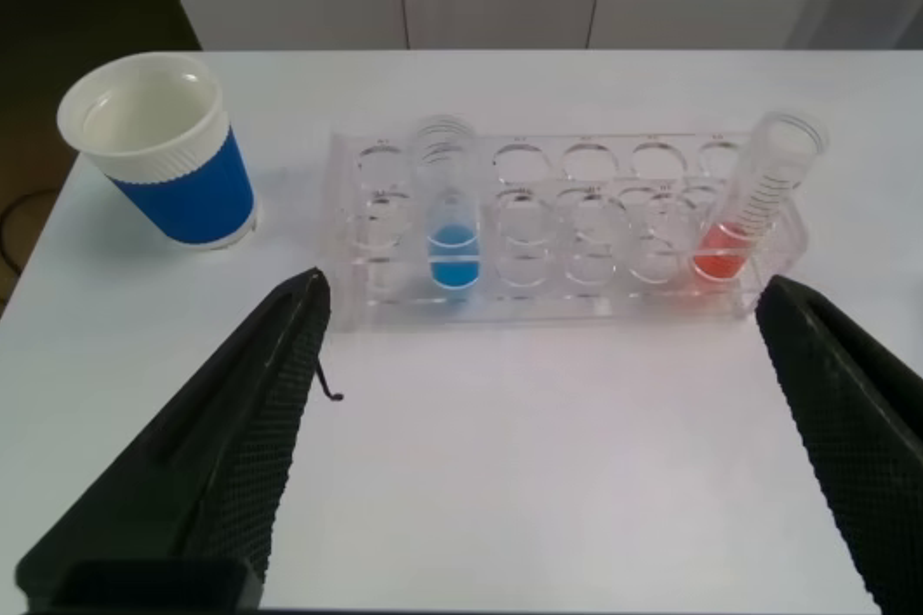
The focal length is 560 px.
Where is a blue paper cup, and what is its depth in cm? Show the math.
Pixel: (143, 120)
Opposite edges: (127, 194), (220, 95)
Apparent span = √((220 - 127)² + (194 - 95)²) = 136 px
Physical span ≈ 7.1 cm
Depth = focal length · physical span / apparent span = 560 · 7.1 / 136 = 29.2 cm
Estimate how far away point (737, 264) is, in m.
0.30
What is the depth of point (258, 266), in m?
0.34
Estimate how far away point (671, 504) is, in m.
0.28
